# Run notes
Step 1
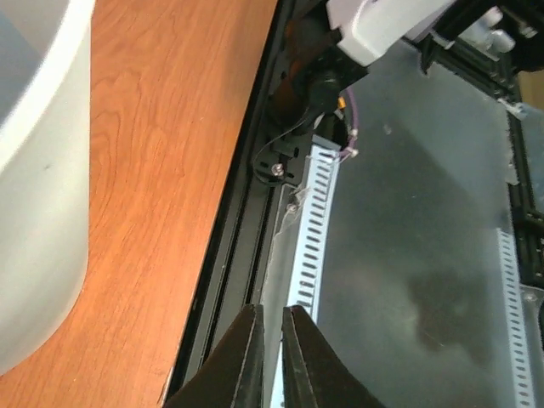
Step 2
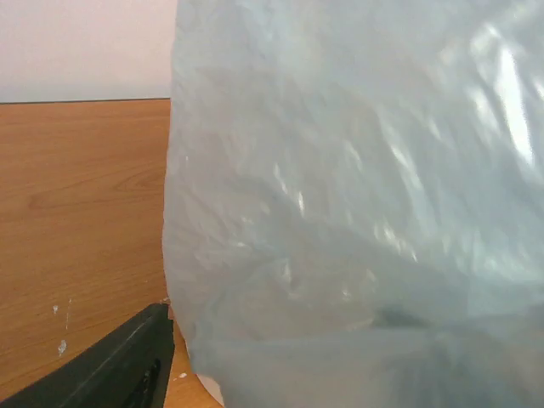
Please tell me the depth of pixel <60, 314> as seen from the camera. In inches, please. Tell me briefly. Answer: Depth: 12.2 inches.
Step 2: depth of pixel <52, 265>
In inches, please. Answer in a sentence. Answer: I'd estimate 13.3 inches.
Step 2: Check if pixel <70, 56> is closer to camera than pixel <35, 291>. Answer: No
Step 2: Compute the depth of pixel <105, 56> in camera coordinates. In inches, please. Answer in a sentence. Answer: I'd say 20.0 inches.
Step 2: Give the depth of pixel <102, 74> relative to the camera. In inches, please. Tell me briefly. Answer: Roughly 20.7 inches from the viewpoint.
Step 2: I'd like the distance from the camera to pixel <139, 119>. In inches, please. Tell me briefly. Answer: 21.0 inches or so.
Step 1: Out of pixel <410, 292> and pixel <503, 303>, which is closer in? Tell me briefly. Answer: Pixel <410, 292>, by the look of it.
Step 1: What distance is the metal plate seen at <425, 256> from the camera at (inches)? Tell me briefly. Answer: Maybe 18.6 inches.
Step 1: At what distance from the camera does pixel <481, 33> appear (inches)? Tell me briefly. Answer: About 28.1 inches from the camera.
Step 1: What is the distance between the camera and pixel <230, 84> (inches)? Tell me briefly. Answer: 16.8 inches or so.
